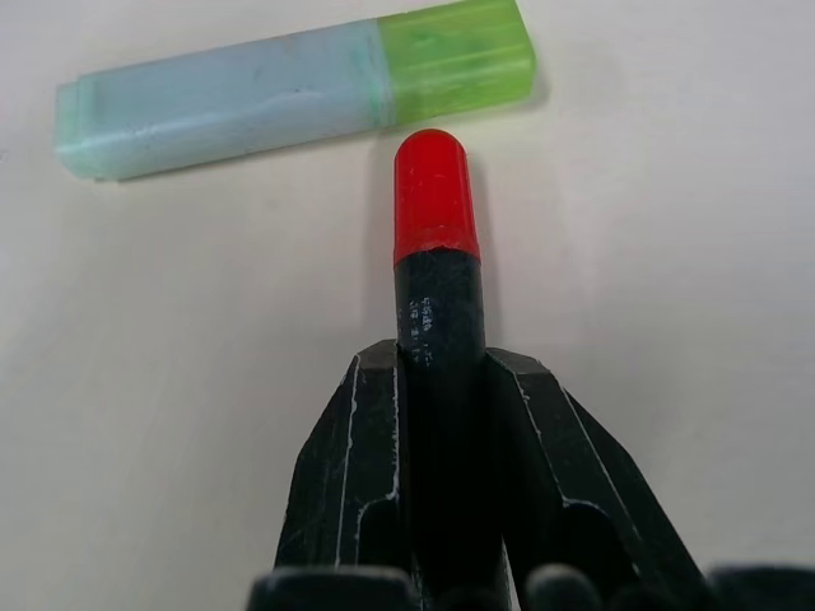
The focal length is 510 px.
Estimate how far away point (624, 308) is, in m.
0.114
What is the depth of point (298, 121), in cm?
12.1
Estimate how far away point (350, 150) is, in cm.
13.3
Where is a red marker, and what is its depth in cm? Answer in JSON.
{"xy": [433, 205], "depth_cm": 10.2}
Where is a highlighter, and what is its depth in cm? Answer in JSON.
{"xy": [282, 89], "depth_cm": 11.8}
